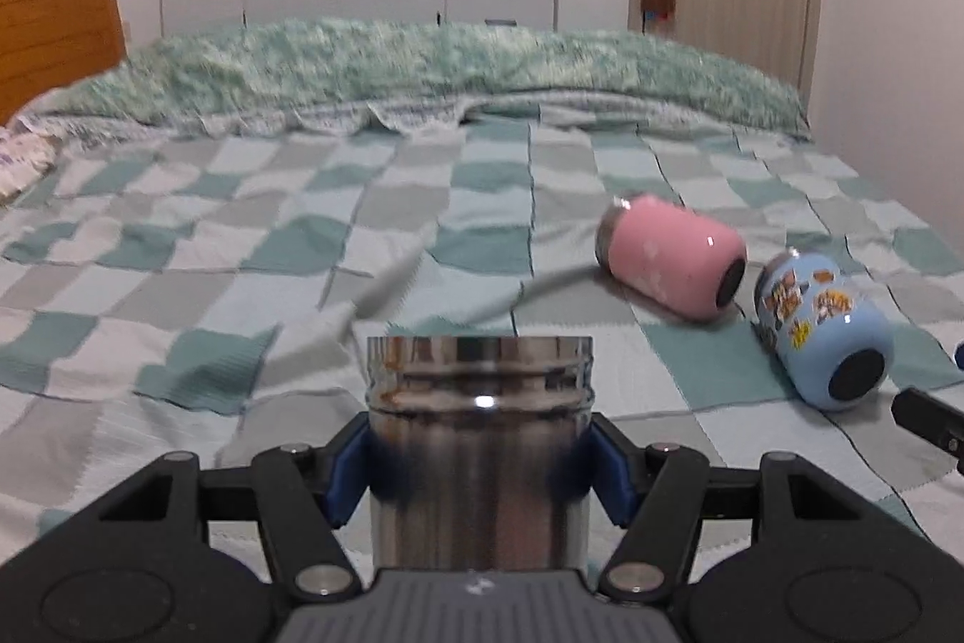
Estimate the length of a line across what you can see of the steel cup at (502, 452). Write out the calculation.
True size ≈ 4.6 cm
Edges: (375, 452), (576, 452)
Size in the image = 576 − 375 = 201 px
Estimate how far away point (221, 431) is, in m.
0.284
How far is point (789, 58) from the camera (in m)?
1.994
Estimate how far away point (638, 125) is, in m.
0.921
